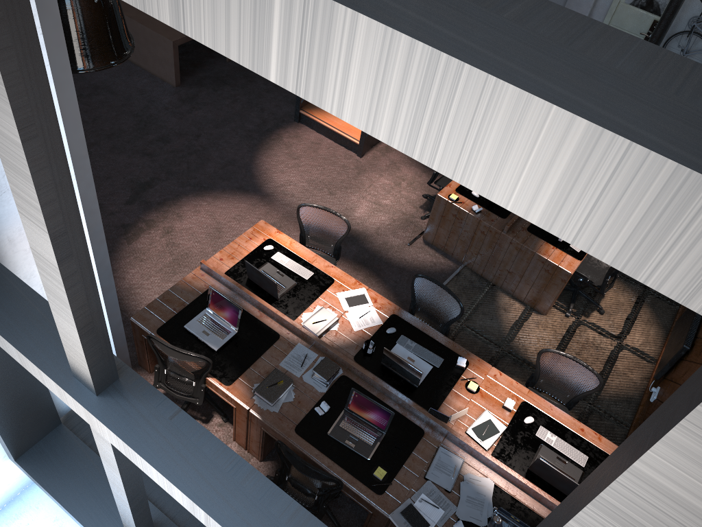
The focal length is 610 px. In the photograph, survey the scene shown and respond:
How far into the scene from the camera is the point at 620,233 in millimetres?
271

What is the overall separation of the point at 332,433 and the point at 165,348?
148 centimetres

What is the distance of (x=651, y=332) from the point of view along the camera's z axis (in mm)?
7110

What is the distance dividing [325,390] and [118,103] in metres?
5.68

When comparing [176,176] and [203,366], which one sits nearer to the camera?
[203,366]

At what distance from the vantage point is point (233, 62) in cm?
971

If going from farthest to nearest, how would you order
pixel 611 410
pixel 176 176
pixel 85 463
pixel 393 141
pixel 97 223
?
pixel 176 176
pixel 611 410
pixel 97 223
pixel 85 463
pixel 393 141

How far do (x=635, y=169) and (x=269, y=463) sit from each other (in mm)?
5457

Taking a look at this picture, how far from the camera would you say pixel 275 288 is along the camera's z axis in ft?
18.0

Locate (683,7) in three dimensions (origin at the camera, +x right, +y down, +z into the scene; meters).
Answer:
(5.39, -4.14, 9.84)

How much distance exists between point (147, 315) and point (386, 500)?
2.55 m

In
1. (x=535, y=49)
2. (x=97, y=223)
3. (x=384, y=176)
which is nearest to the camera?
(x=535, y=49)

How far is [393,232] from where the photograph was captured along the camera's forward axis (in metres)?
7.58

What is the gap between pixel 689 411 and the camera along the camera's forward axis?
339 mm

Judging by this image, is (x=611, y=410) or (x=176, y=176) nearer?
(x=611, y=410)

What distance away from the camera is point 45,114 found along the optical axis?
2.17ft

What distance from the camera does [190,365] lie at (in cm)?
506

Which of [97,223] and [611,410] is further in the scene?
[611,410]

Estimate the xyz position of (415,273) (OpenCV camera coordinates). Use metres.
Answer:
(0.76, 0.12, 7.17)

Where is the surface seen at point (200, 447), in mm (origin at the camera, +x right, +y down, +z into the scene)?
(-248, 303, 1003)

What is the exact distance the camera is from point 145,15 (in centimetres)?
885

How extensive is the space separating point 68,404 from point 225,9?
934mm

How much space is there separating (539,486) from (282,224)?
414cm
